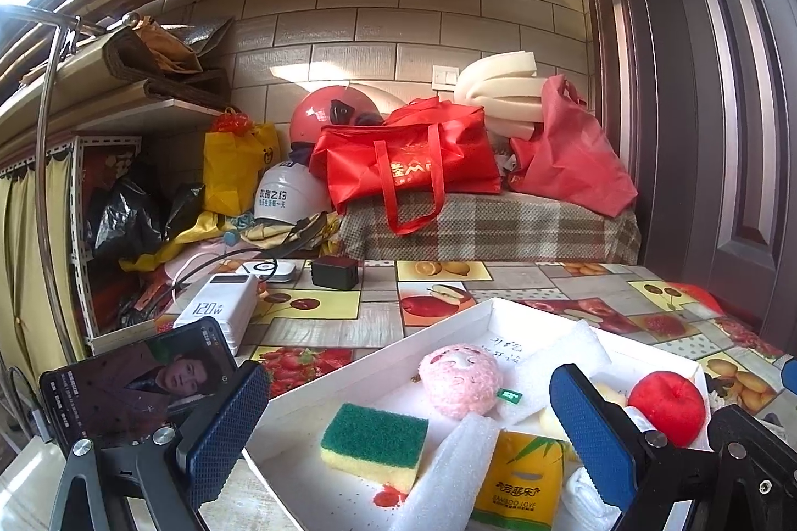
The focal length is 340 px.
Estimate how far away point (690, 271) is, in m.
0.714
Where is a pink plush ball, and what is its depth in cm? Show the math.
Location: (461, 379)
Edge pixels: (427, 396), (498, 366)
Span in the image = sqrt((498 - 427)^2 + (396 - 366)^2) = 77 px
Physical span: about 5.5 cm
Depth = focal length * physical span / span in the image = 340 * 5.5 / 77 = 24.3 cm
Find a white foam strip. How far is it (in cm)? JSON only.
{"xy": [441, 497], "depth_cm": 12.1}
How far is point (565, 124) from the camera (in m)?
0.666
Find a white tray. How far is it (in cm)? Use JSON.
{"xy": [373, 360], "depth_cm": 24.9}
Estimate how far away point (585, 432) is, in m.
0.079
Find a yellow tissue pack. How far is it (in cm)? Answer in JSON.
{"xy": [516, 486], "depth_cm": 14.5}
